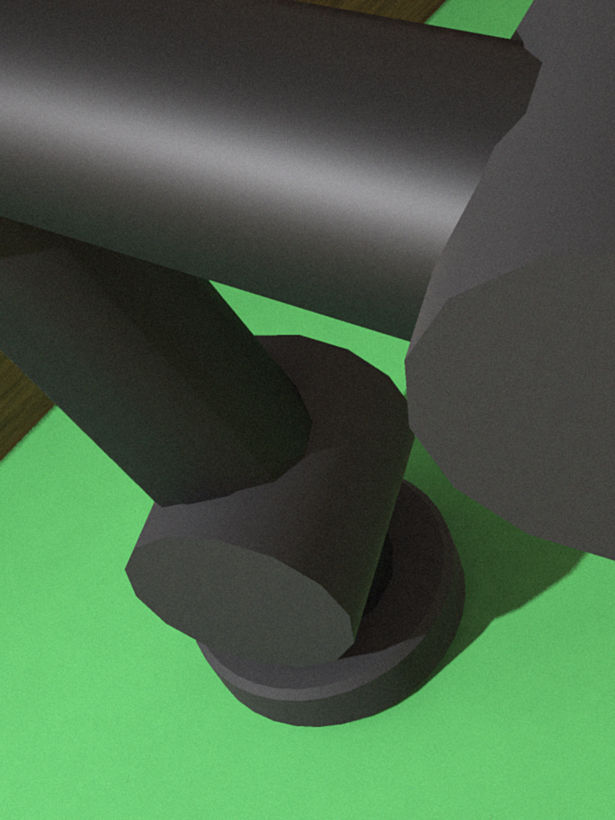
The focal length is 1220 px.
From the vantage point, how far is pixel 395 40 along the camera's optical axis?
30.5cm

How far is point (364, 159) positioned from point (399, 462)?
299 millimetres

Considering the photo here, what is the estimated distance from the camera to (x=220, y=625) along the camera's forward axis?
56.7cm

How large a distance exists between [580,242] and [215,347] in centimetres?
27.4

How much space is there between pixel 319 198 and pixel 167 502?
254 mm

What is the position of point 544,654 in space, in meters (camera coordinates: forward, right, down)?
(0.589, 0.115, 0.119)

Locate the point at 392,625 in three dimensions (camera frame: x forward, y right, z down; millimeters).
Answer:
(585, 41, 104)

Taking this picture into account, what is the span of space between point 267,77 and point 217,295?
20.8cm

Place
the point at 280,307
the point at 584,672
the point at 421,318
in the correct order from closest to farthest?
1. the point at 421,318
2. the point at 584,672
3. the point at 280,307

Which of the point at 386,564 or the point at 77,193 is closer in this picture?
the point at 77,193

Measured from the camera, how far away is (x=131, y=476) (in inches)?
20.54

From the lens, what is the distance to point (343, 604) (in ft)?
1.706

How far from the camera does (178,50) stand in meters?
0.321

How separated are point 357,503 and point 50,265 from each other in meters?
0.178

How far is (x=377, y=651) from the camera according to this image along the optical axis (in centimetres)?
57.9

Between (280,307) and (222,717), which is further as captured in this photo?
(280,307)

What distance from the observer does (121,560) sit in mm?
716

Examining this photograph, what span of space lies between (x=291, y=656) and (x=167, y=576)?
7.4 centimetres

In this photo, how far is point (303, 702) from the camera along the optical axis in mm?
580

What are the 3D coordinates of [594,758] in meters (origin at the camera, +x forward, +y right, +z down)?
(0.547, 0.129, 0.157)

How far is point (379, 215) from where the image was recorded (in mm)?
293

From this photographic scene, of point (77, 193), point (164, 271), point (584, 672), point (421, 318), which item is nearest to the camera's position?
point (421, 318)
